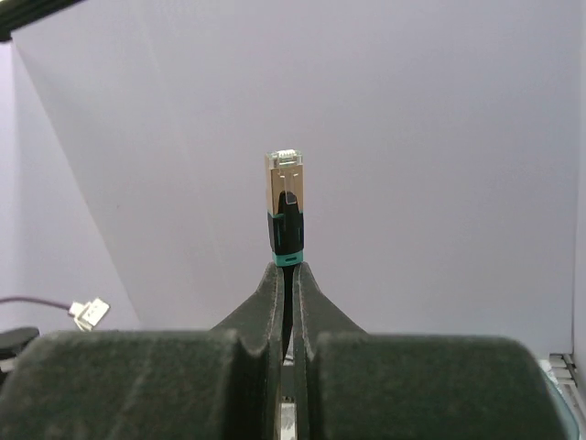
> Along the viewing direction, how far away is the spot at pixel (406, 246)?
Around 0.803 metres.
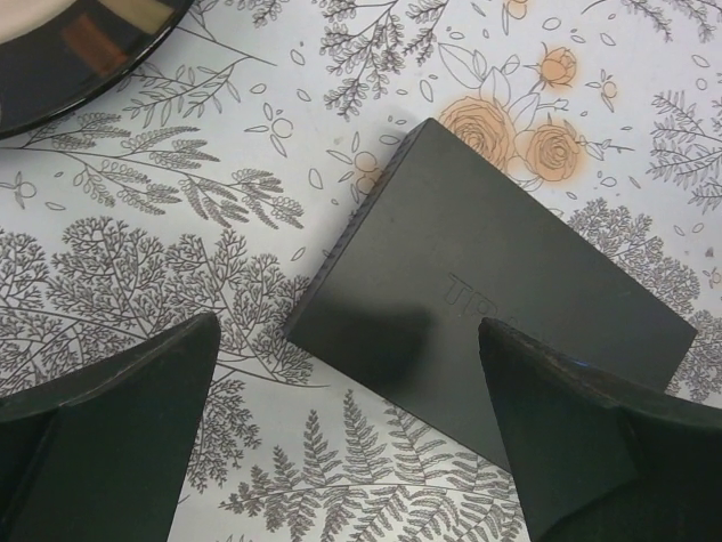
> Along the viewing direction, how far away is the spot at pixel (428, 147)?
Around 0.168 metres.
